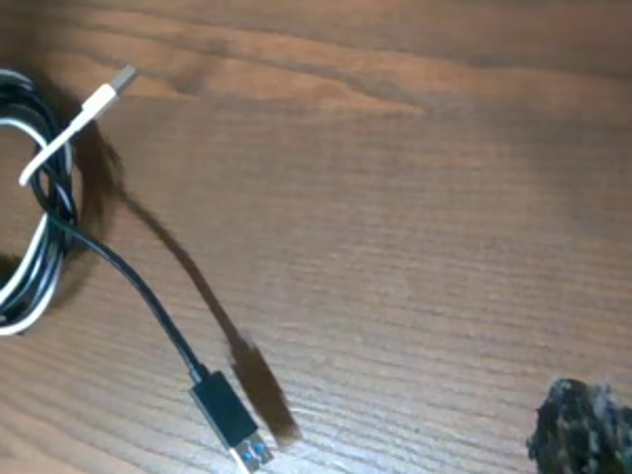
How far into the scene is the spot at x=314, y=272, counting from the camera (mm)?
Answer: Around 282 millimetres
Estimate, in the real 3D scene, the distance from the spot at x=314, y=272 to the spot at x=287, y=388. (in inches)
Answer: Around 1.9 inches
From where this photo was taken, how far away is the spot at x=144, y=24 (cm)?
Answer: Around 32.1 centimetres
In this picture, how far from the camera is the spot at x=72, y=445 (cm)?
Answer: Around 30.4 centimetres
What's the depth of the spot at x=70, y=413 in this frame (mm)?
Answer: Around 307 millimetres
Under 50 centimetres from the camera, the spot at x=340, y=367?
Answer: Yes
